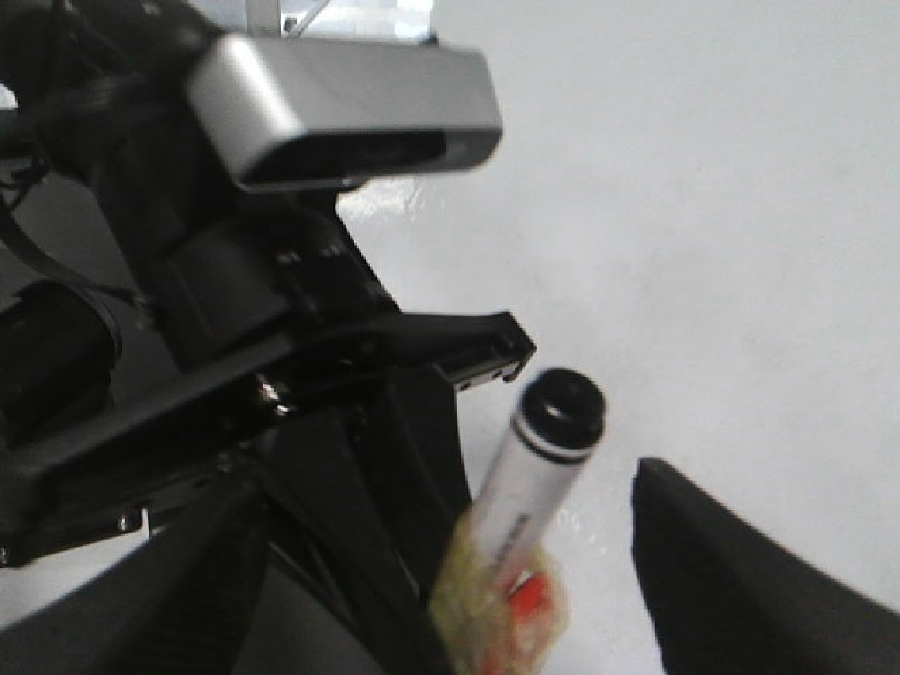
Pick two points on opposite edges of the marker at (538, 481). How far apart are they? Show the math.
True size ≈ 1.4 cm
Edges: (495, 459), (564, 494)
Size in the image = sqrt((564 - 495)^2 + (494 - 459)^2) = 77 px
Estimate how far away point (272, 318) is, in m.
0.160
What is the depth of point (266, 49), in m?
0.129
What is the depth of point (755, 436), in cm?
28.7
